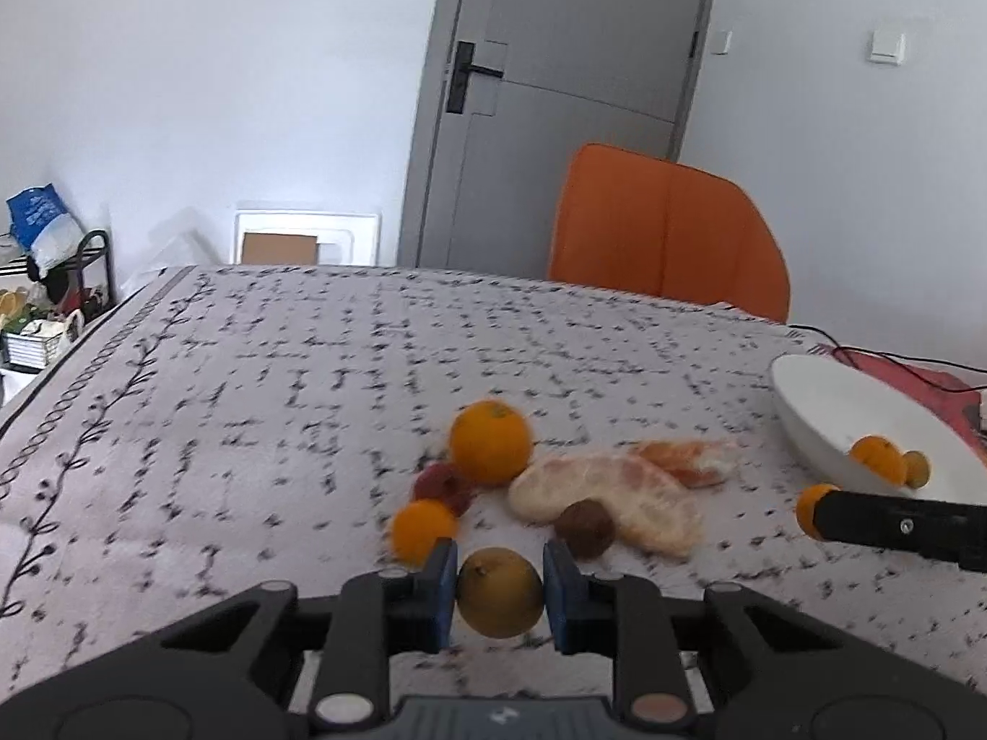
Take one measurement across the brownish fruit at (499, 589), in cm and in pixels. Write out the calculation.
Real size ~ 2.3 cm
Edge pixels: (499, 547), (499, 639)
Apparent size = 639 - 547 = 92 px
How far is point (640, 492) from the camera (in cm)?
23.1
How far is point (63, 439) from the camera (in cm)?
19.7
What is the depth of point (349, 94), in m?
1.31
